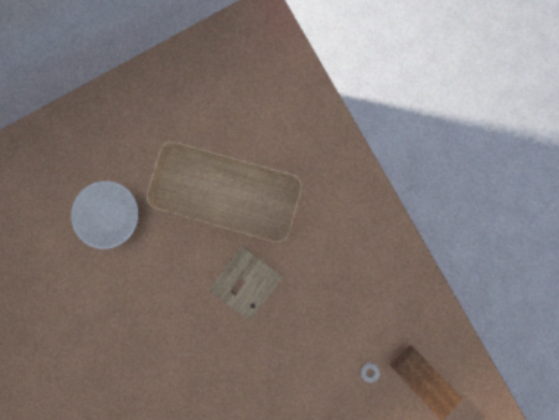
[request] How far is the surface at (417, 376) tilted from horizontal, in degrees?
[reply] roughly 0 degrees
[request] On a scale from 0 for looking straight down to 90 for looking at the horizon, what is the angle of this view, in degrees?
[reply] roughly 3 degrees
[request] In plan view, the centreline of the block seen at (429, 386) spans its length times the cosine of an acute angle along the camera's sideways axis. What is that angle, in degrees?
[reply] roughly 47 degrees
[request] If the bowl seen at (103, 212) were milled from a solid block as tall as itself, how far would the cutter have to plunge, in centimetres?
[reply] roughly 3.0 cm
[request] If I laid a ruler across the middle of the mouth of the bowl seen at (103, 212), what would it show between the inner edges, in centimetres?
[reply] roughly 9.6 cm
